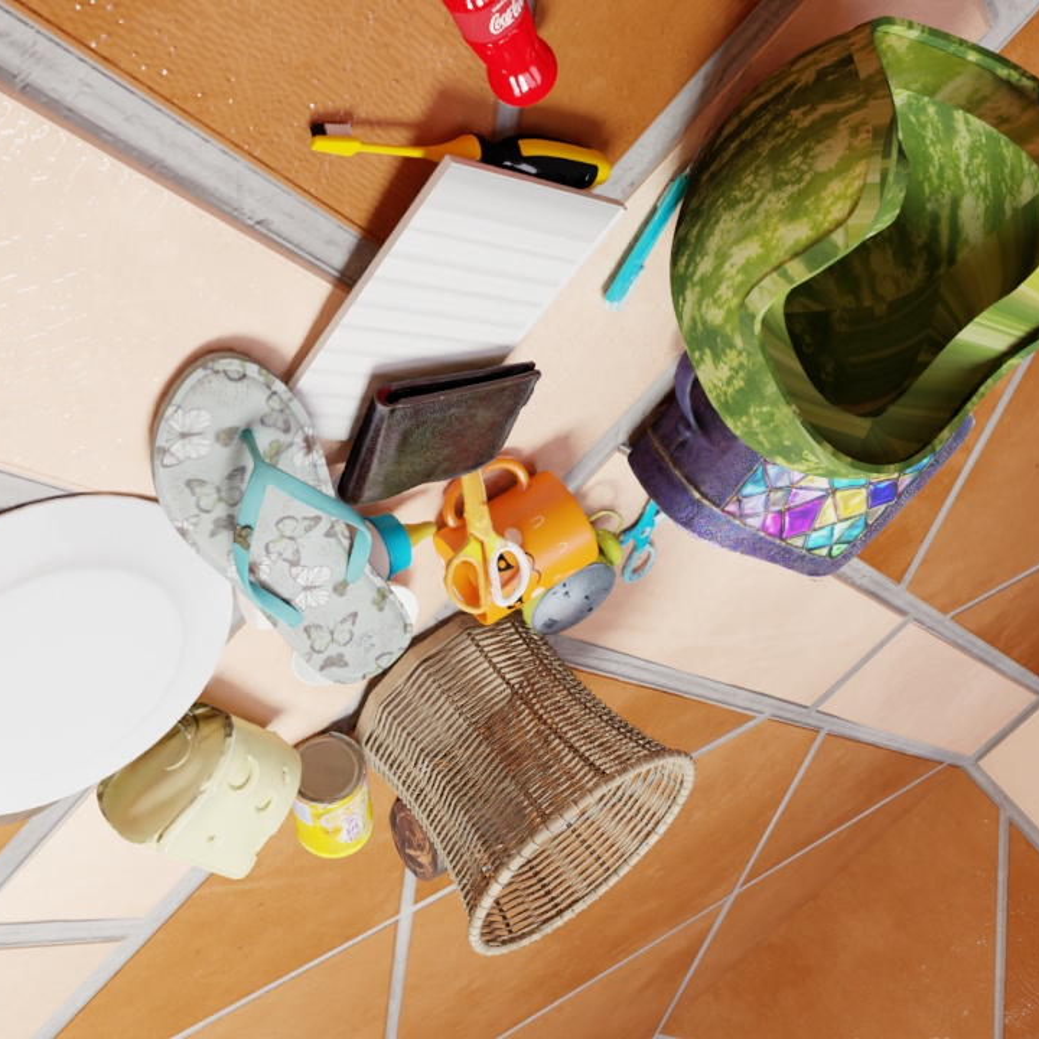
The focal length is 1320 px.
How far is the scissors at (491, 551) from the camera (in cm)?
91.4
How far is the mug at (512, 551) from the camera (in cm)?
96.5
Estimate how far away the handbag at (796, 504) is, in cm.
100.5
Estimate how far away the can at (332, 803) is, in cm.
110.2
